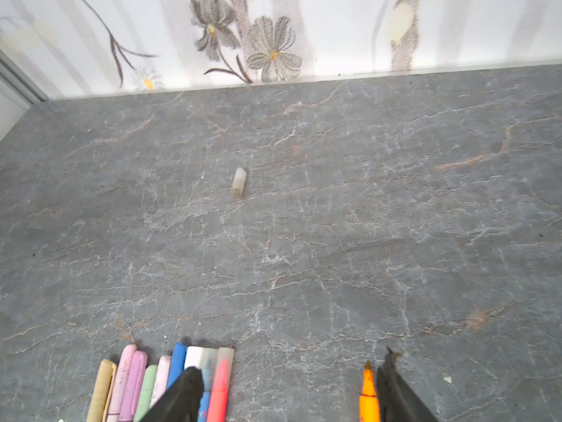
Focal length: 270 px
Seen from my wrist camera, is the orange marker above or below my line, and how far? (in cm)
12.5 centimeters down

Work out how far left or right the orange marker is from the claw. (in cm)
6.8 centimeters right

How much further along its pointing direction must the tool tip go to reach the level of the orange marker? (in cm)
7.6 centimeters

